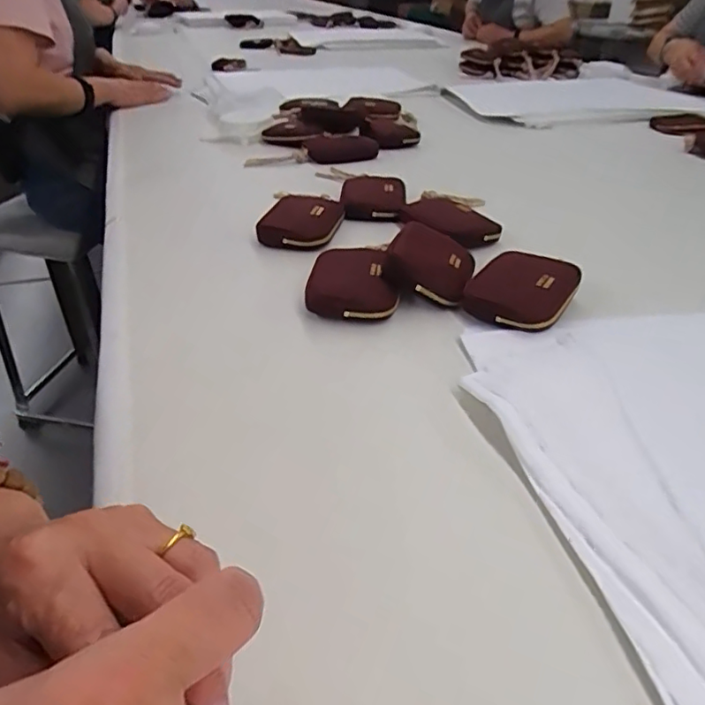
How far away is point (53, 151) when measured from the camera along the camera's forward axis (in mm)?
1104

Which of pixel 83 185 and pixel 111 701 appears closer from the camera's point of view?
pixel 111 701

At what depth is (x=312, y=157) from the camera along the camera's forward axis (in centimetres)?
86.6

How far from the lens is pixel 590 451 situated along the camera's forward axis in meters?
0.357

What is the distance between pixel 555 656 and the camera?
0.271 meters

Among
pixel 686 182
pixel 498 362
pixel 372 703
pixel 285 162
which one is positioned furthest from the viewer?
pixel 686 182

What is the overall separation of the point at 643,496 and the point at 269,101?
101.0 cm

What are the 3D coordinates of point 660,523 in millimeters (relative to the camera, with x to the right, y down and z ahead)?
(172, 95, 316)

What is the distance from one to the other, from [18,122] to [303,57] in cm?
84.3

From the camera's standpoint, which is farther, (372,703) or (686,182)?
(686,182)

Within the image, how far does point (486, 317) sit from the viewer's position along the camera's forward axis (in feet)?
1.620

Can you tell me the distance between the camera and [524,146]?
1.105m

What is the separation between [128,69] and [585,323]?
3.657 feet

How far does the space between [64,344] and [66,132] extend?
1.190 meters

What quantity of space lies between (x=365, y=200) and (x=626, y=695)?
566mm

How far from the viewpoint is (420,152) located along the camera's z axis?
0.920 m

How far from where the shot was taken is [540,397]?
1.306 feet

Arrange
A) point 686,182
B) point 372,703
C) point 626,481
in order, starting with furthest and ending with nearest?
point 686,182 > point 626,481 > point 372,703

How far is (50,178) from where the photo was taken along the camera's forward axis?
112.4cm

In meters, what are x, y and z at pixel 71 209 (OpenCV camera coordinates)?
(-0.570, -0.289, 1.150)

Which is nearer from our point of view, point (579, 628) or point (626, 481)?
point (579, 628)

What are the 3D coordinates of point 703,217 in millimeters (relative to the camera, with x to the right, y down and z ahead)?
(640, -246, 1035)

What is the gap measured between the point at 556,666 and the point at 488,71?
1.371m
